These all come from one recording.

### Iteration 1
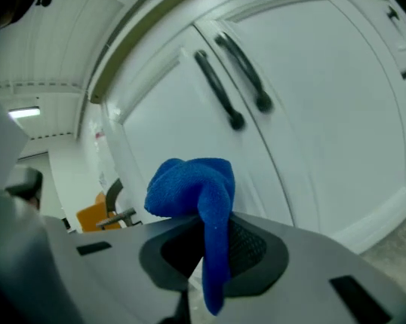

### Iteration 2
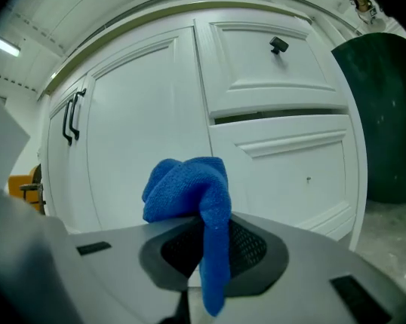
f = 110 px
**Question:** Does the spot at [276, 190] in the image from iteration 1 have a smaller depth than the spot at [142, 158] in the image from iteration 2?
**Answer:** yes

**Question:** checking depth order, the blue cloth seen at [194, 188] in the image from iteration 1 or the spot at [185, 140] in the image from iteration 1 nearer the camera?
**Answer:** the blue cloth seen at [194, 188] in the image from iteration 1

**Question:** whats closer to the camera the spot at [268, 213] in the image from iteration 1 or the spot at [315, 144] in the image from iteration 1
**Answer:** the spot at [315, 144] in the image from iteration 1

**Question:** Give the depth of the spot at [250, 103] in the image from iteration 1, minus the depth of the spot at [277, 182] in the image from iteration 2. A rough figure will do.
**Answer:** -25 mm

